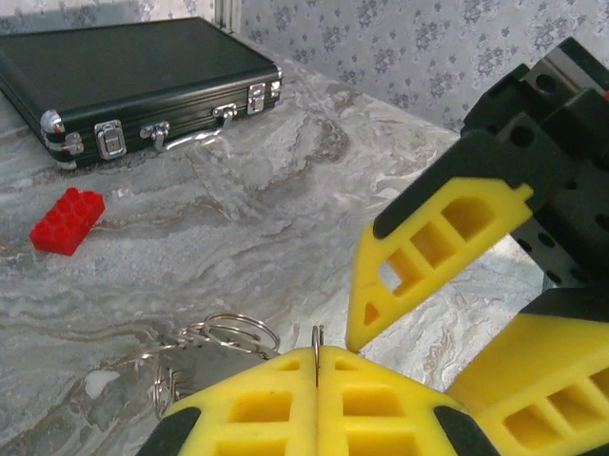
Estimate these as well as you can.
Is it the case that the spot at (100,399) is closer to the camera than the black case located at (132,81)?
yes
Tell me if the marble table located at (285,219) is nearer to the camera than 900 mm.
yes
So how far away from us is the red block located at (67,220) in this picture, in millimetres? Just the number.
324
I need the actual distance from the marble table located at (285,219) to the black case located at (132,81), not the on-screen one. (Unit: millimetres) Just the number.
231
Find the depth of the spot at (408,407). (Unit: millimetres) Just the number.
63
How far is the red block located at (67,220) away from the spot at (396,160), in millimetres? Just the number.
405
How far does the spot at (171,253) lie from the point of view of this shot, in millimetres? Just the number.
349
